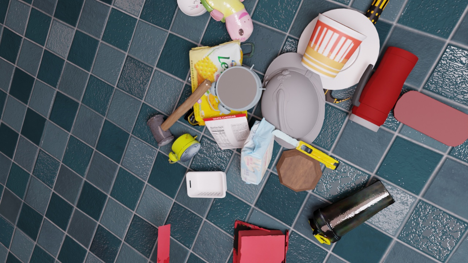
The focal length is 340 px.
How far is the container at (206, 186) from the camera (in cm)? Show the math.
Opposite edges: (186, 185), (226, 185)
Actual span across the line of sight: about 12.5 cm
Span in pixels = 226 - 186 = 40 px
Distance from the camera = focal length * actual span / span in pixels = 340 * 12.5 / 40 = 106.2 cm
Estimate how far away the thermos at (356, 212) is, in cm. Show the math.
Opposite edges: (313, 234), (384, 186)
Actual span across the line of sight: about 22.7 cm
Span in pixels = sqrt((384 - 313)^2 + (234 - 186)^2) = 86 px
Distance from the camera = focal length * actual span / span in pixels = 340 * 22.7 / 86 = 89.7 cm
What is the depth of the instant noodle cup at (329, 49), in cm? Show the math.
Opposite edges: (343, 24), (318, 74)
Actual span across the line of sight: about 13.7 cm
Span in pixels = sqrt((343 - 318)^2 + (74 - 24)^2) = 56 px
Distance from the camera = focal length * actual span / span in pixels = 340 * 13.7 / 56 = 83.2 cm
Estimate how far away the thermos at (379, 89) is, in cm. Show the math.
Opposite edges: (405, 50), (361, 125)
Actual span across the line of sight: about 21.6 cm
Span in pixels = sqrt((405 - 361)^2 + (125 - 50)^2) = 87 px
Distance from the camera = focal length * actual span / span in pixels = 340 * 21.6 / 87 = 84.4 cm
